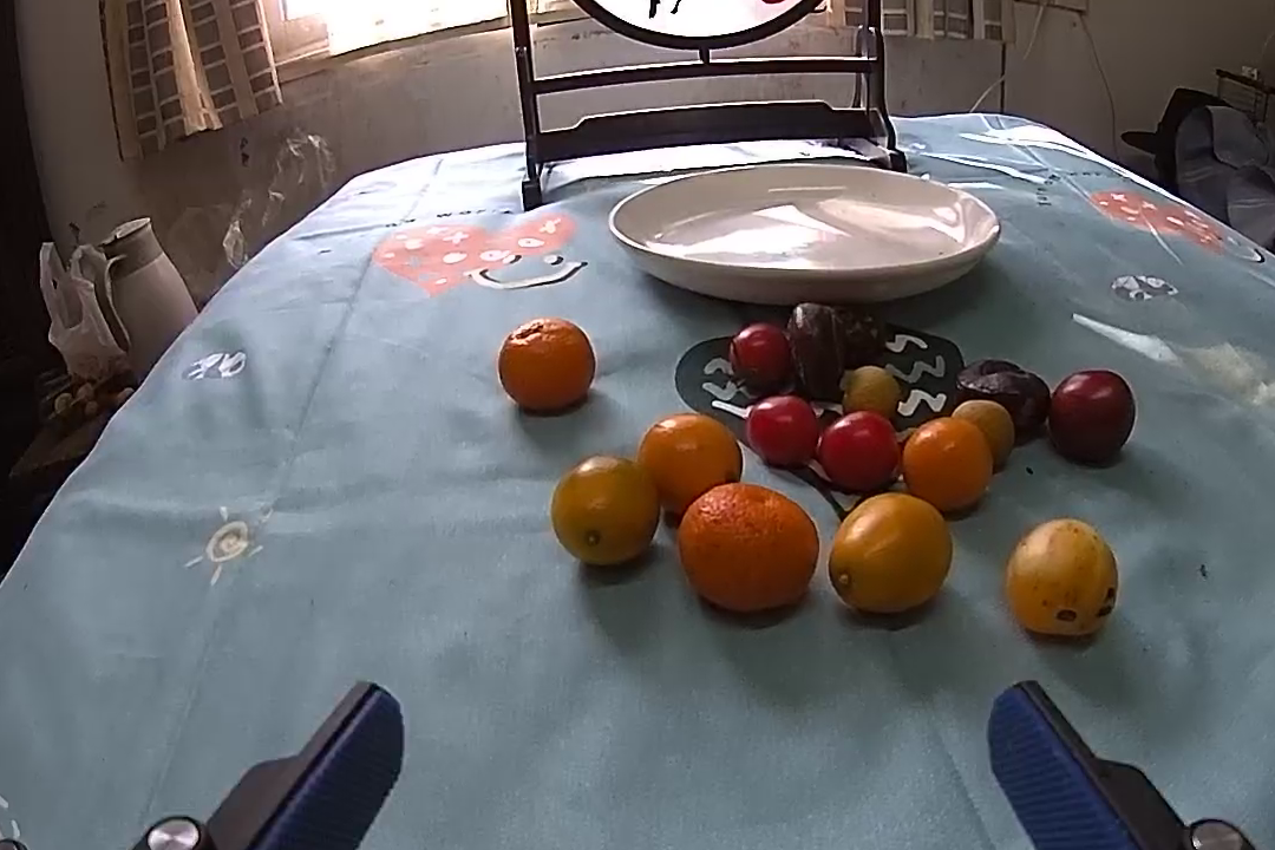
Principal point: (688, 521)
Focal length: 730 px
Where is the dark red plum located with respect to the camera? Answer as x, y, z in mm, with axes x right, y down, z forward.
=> (167, -26, 271)
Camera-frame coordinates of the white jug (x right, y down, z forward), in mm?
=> (-785, -285, 800)
